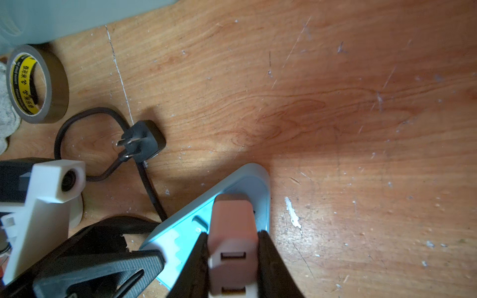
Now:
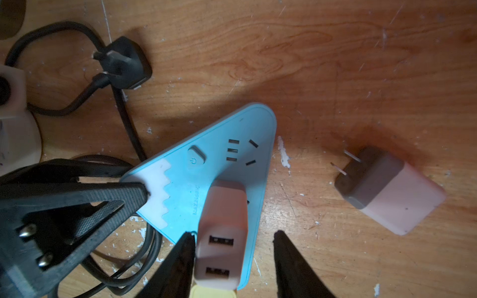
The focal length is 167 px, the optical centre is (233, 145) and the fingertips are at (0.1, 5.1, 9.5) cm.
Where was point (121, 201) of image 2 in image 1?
[141, 269]
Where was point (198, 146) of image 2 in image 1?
[200, 217]
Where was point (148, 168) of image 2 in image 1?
[162, 237]
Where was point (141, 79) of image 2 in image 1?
[157, 151]
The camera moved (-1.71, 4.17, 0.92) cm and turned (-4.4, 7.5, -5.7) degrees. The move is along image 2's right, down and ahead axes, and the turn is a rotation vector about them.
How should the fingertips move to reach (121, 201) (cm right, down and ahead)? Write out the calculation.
Match in image 1: (141, 269)
Lens distortion: small, but non-square pixels can throw off triangulation
Estimated depth: about 12.2 cm
Right of the camera: about -8.2 cm
Down from the camera: about 3.8 cm
From the fingertips = (right, down, depth) - fingertips = (-8.2, 3.8, 12.2) - (0.1, 5.1, 9.5) = (-8.3, -1.3, 2.7) cm
Between the fingers? no
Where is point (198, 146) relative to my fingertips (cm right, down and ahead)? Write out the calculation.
Match in image 1: (200, 217)
Lens distortion: small, but non-square pixels can throw off triangulation
Estimated depth: about 12.2 cm
Right of the camera = (x - centre x) * depth / focal length = (198 - 233) * 12.2 / 167 = -2.6 cm
Down from the camera = (y - centre y) * depth / focal length = (146 - 145) * 12.2 / 167 = 0.1 cm
From the fingertips = (right, down, depth) - fingertips = (-2.6, 0.1, 12.2) - (0.1, 5.1, 9.5) = (-2.7, -5.0, 2.7) cm
Between the fingers? no
